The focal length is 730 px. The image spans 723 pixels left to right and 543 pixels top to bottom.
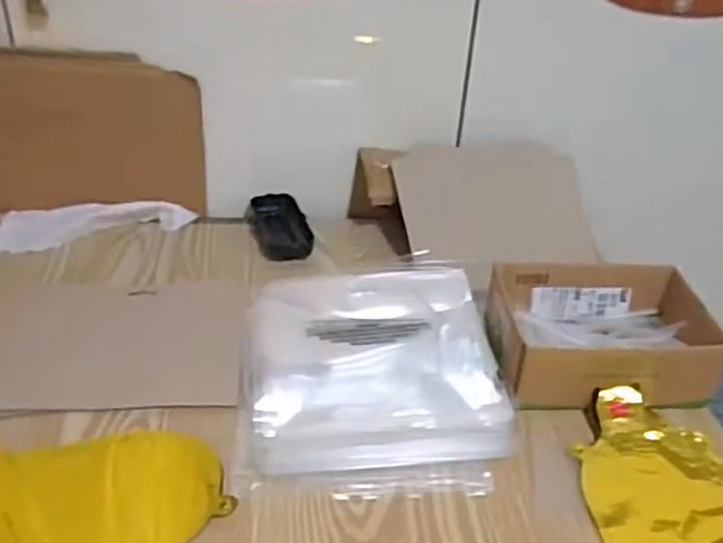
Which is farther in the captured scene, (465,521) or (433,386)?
(433,386)

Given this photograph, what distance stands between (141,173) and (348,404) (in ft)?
1.32

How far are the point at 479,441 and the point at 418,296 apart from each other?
182mm

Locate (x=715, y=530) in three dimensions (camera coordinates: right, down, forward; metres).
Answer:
(0.256, 0.187, 0.517)

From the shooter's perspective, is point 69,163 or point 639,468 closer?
point 639,468

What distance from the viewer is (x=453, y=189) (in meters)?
0.90

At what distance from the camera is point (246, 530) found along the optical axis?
50.9cm

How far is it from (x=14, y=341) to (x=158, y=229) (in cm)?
21.6

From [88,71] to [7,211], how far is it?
0.19 meters

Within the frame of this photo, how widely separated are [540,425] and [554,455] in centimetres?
3.5

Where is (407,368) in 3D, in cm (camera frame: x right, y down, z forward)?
(4.0, 8.4, 63.1)

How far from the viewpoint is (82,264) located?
770mm

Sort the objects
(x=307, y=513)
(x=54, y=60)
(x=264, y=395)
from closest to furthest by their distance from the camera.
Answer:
(x=307, y=513)
(x=264, y=395)
(x=54, y=60)

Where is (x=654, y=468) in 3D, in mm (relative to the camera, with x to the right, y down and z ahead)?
(230, 155, 564)

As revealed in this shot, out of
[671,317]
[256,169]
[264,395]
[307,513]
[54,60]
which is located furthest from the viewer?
[256,169]

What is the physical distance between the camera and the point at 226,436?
58.2cm

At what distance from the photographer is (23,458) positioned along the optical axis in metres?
0.55

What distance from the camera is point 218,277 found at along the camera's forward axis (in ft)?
2.52

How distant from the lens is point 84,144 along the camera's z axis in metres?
0.82

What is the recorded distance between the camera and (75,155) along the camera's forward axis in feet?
2.73

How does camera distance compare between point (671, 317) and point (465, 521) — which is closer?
point (465, 521)

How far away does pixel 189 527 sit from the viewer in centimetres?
50.9

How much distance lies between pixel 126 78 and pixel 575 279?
0.51 metres
